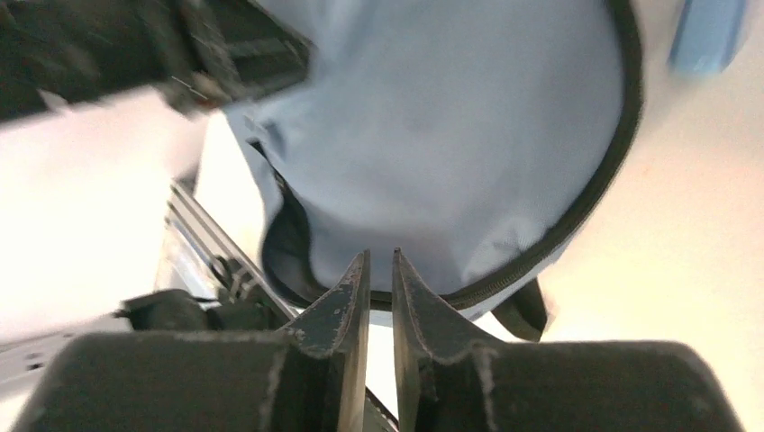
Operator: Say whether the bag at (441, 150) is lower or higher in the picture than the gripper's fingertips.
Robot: higher
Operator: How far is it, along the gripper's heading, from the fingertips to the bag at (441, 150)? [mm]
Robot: around 106 mm
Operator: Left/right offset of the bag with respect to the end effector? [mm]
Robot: 38 mm to the right
